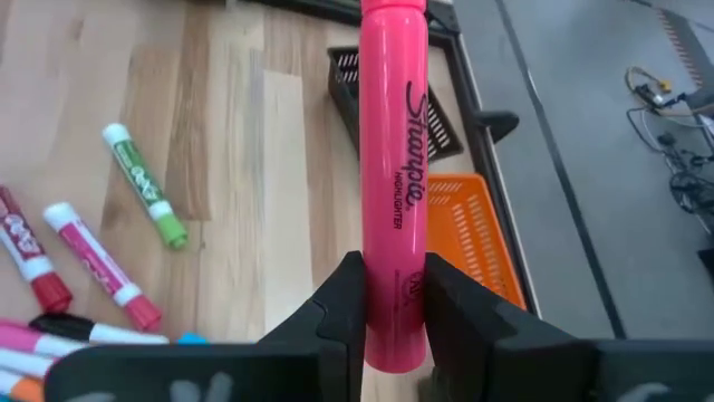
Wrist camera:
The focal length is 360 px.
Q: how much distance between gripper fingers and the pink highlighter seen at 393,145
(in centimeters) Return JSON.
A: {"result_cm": 3.9}
